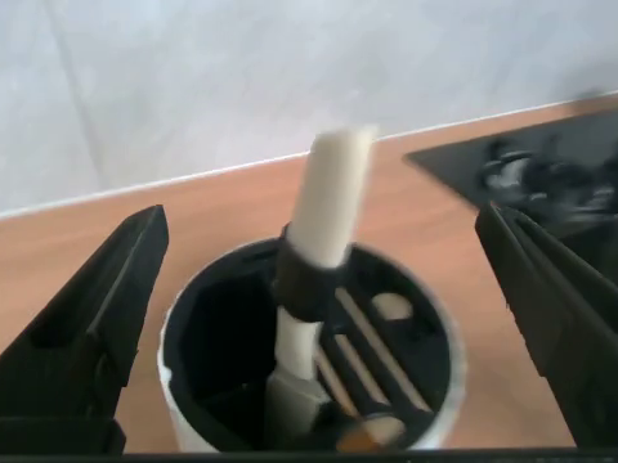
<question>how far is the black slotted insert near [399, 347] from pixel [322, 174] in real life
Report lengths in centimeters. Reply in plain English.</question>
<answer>The estimated distance from the black slotted insert near [399, 347] to pixel [322, 174] is 10.0 centimeters.</answer>
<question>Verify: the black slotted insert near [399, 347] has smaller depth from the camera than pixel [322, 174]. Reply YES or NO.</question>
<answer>NO</answer>
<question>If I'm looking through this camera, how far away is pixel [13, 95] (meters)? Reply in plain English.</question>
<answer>In this image, the depth of pixel [13, 95] is roughly 0.508 meters.</answer>
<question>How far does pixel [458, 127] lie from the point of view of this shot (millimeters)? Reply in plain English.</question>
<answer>The depth of pixel [458, 127] is 884 millimeters.</answer>
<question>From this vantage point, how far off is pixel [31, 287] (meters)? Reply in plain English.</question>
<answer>Pixel [31, 287] has a depth from the camera of 0.463 meters.</answer>
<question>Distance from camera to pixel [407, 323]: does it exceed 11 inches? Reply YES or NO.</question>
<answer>NO</answer>
